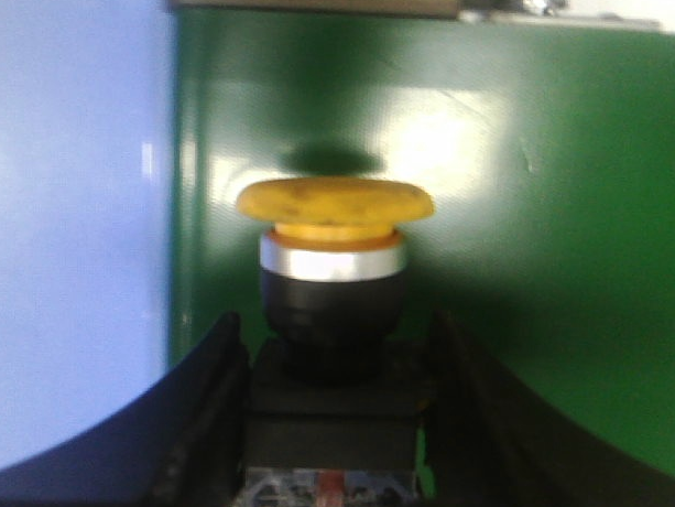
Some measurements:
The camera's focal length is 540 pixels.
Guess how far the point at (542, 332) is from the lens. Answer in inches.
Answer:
Around 6.4 in.
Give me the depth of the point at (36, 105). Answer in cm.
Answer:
Around 21.5 cm.
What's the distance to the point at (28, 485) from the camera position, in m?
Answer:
Around 0.062 m.
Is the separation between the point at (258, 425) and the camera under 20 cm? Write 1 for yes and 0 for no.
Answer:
1
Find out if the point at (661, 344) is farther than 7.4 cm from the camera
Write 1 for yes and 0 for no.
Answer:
1
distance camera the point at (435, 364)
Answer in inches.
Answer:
Around 4.7 in.
